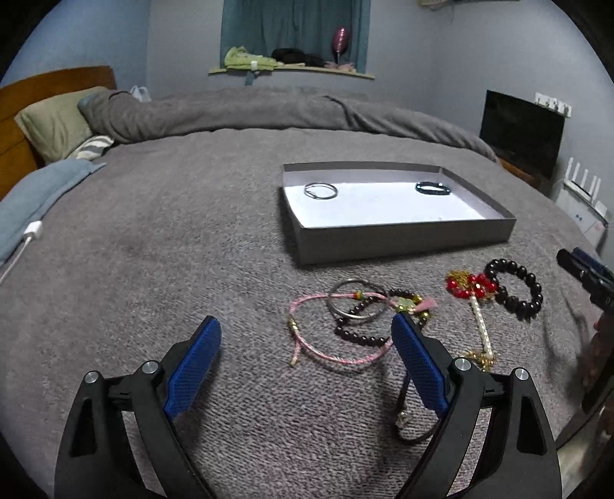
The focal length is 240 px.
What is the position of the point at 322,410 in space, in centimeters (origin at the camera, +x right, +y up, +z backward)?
(0.8, -8.2, -10.4)

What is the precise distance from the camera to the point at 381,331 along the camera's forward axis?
0.477 ft

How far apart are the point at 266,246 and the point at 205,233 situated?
0.238ft

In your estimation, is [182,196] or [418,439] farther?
[182,196]

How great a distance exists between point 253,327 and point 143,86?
250.9 centimetres

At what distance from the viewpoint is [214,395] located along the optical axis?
0.102 metres

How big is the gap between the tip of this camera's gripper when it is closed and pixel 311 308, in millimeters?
30

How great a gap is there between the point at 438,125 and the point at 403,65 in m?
1.852

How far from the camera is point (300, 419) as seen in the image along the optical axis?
3.91 inches

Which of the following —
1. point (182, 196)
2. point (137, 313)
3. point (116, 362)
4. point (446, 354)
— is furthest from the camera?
point (182, 196)

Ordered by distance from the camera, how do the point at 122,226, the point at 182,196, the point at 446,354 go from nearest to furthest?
the point at 446,354
the point at 122,226
the point at 182,196

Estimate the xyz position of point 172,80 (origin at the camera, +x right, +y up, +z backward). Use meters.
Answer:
(-1.293, 1.656, -1.532)

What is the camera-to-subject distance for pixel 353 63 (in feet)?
6.117

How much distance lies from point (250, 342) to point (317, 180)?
10.72 inches

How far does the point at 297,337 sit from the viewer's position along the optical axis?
0.138 meters

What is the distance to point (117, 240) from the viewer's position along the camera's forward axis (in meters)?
0.219

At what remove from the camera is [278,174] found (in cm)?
37.5

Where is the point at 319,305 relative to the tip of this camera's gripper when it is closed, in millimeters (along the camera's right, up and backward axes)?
(9, -2, -33)

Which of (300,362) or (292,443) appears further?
(300,362)

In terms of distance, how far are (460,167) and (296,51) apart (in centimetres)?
218.6

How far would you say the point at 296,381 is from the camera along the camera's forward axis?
0.116 meters

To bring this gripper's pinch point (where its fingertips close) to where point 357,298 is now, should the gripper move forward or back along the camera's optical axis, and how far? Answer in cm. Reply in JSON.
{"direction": "forward", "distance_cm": 4.0}

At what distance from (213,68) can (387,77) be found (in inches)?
68.57

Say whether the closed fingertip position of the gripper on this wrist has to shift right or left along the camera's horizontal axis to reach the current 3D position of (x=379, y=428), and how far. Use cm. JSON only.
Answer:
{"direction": "right", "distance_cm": 3.9}

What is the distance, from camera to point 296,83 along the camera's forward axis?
72.61 inches

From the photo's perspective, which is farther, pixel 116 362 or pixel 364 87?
pixel 364 87

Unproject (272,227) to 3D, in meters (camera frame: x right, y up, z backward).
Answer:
(-0.037, 0.028, -0.249)
